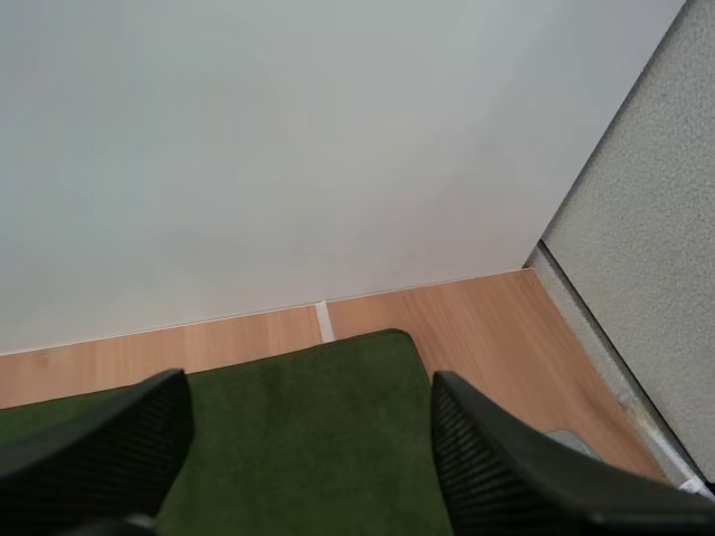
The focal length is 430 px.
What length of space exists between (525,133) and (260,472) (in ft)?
1.14

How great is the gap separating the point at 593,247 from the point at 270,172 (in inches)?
12.49

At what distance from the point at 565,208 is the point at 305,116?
0.30 meters

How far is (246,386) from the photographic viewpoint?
39.6 centimetres

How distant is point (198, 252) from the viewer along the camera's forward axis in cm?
35.0

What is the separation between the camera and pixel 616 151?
0.37m

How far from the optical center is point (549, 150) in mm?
360

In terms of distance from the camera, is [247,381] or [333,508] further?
[247,381]

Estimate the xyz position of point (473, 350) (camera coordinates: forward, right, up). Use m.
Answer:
(0.435, 0.111, -0.079)

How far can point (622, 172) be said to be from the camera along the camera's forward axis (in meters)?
0.37

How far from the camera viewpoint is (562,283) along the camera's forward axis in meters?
0.47

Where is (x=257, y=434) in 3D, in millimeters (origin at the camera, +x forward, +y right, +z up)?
(372, -90, -141)

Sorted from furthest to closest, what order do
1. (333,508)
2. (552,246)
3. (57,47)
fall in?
(552,246), (333,508), (57,47)

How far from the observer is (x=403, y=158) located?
0.32 meters

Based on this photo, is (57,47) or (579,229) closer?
(57,47)

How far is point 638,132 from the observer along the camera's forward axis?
0.35m

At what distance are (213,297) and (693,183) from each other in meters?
0.40

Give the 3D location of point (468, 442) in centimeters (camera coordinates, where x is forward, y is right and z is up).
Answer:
(8.6, 2.1, -3.4)

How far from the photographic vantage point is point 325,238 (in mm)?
376

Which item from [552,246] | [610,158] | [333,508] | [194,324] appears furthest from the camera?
[552,246]

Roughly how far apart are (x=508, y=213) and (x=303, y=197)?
0.681 feet

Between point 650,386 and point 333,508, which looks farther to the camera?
point 650,386

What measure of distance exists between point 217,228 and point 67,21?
0.520 ft
